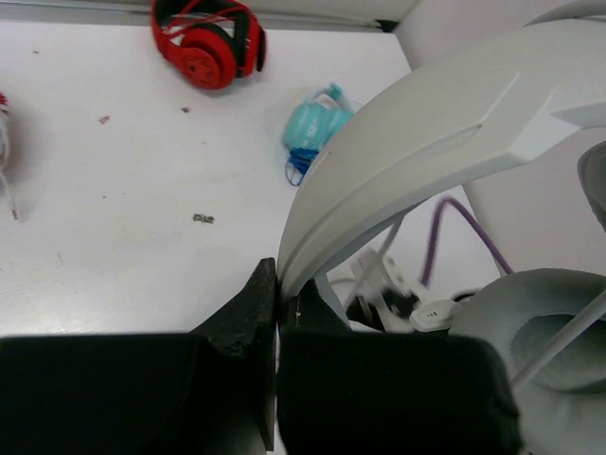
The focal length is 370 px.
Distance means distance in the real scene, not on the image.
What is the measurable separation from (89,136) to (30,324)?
0.235 metres

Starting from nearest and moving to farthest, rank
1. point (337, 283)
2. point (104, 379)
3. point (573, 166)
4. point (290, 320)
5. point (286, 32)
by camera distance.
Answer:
point (104, 379)
point (290, 320)
point (337, 283)
point (573, 166)
point (286, 32)

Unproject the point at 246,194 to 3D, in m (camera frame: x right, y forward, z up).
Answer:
(-0.084, 0.552, 0.053)

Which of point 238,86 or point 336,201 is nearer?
point 336,201

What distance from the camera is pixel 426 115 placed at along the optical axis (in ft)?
0.277

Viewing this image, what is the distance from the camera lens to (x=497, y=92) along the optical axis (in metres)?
0.078

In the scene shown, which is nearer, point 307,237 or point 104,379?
point 104,379

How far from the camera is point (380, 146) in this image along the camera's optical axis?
0.290ft

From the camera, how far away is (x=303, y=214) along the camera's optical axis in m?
0.102

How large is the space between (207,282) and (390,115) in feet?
1.434

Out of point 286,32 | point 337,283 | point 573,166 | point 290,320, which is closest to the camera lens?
point 290,320

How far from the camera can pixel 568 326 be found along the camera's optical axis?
0.168m

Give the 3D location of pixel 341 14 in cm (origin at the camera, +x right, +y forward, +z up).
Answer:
(7.9, 75.9, 44.4)

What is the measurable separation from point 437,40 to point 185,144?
1.923 ft

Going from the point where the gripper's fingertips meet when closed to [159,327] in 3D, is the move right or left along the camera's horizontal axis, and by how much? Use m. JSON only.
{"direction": "left", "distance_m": 0.169}

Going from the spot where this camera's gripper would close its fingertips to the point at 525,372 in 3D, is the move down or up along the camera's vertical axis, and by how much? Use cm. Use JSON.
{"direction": "down", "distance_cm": 4.6}

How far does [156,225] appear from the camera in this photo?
482 mm

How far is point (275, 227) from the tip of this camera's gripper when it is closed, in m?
0.412

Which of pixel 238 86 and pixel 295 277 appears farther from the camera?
pixel 238 86

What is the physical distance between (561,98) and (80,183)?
502mm

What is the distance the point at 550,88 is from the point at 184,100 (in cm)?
55.2

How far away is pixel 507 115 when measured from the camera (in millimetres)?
74

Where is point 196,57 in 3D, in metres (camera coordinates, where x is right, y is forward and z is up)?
(-0.145, 0.503, 0.236)

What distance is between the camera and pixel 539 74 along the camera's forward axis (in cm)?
7.6

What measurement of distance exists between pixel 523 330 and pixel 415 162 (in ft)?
0.459

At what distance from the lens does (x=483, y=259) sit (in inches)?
29.62

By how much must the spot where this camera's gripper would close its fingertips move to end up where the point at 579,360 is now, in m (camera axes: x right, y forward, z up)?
(0.129, 0.014, -0.041)
